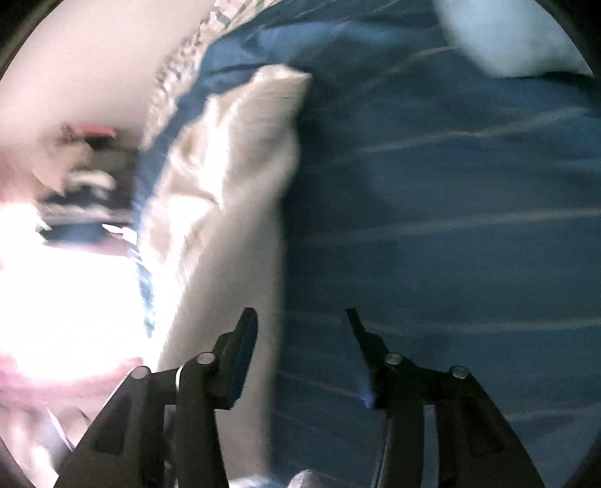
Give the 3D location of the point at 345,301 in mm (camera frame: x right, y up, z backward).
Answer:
(37, -40, -184)

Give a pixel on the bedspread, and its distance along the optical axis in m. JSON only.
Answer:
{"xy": [450, 225], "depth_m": 0.127}

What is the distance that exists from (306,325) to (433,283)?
4.72 inches

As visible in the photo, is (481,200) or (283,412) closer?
(481,200)

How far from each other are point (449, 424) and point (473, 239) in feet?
0.368

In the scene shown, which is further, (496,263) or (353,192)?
(353,192)

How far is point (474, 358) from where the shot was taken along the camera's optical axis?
0.364ft

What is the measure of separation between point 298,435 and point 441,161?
30.7cm

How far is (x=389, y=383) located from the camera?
0.065 meters

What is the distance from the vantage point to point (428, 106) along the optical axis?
0.127m

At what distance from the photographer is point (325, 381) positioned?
19.4 cm

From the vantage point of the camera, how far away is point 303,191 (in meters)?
0.212

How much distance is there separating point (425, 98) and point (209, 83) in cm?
45.6

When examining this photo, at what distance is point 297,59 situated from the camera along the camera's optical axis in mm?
211

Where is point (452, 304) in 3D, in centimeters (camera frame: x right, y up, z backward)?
(9.9, -3.4, -12.6)

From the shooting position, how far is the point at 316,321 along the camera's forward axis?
0.664 ft

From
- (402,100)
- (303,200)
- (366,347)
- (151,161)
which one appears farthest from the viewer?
(151,161)

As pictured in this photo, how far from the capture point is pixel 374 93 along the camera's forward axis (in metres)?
0.155
